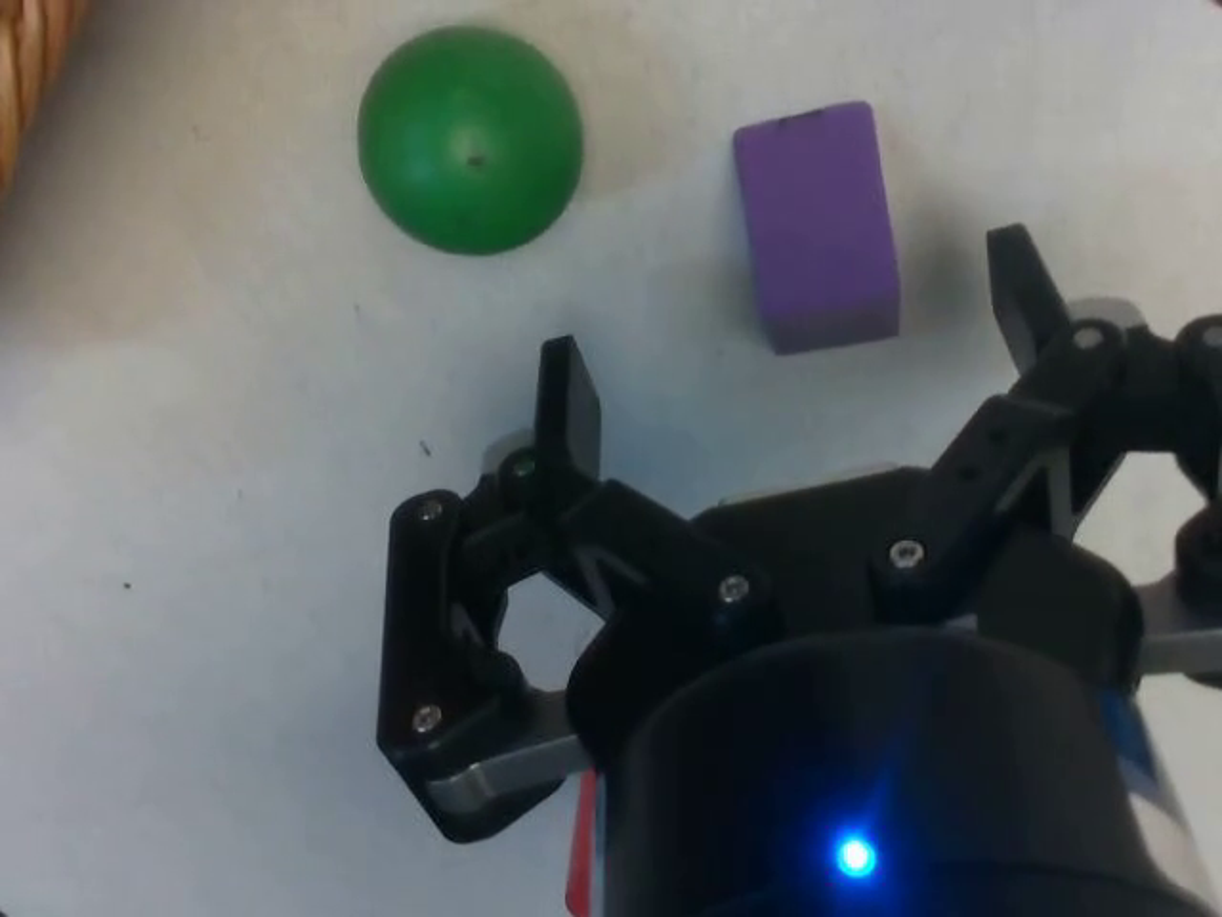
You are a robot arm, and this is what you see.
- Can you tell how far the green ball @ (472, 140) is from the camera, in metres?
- 0.215 metres
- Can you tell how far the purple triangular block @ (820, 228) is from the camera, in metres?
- 0.237 metres
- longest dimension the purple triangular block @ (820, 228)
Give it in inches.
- 2.0 inches
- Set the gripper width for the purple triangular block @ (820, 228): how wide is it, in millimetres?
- 28 millimetres
